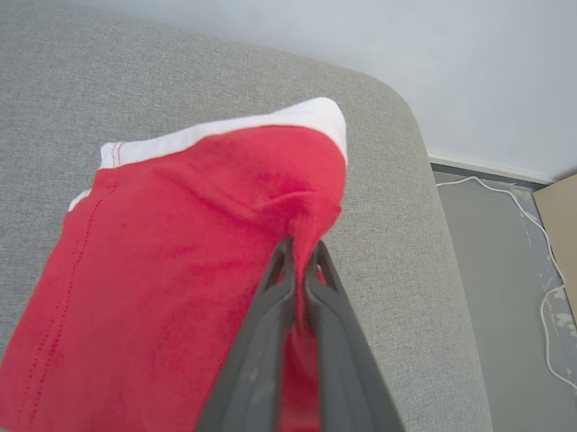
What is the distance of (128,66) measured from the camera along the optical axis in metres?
0.241

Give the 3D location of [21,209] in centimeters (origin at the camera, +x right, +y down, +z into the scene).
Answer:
(-15.5, -0.4, 17.7)

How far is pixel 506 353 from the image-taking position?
695 mm

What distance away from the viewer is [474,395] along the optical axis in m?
0.247

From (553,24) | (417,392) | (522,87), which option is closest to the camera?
(417,392)

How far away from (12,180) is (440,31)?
511mm

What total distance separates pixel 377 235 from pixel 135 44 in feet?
0.874

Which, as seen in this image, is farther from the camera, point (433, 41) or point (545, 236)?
point (545, 236)

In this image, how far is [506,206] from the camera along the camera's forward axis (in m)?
0.953

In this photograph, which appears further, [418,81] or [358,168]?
[418,81]

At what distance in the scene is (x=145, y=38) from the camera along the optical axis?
0.855ft

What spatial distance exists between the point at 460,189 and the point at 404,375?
0.826 meters

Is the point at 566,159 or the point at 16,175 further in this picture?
the point at 566,159

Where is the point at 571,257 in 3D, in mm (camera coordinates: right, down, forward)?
(891, 131, 846)

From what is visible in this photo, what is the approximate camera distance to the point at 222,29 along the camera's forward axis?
0.404 meters

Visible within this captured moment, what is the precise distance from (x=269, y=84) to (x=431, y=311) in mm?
263

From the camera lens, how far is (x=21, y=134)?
0.633 feet

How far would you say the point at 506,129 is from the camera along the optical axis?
24.61 inches

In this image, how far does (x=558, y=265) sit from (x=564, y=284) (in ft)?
0.201

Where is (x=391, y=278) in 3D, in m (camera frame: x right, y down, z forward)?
(0.090, 0.054, 0.252)

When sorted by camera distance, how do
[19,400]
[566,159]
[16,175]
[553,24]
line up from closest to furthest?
1. [19,400]
2. [16,175]
3. [553,24]
4. [566,159]

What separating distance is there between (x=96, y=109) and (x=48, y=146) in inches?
1.62

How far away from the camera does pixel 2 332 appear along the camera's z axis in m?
0.156
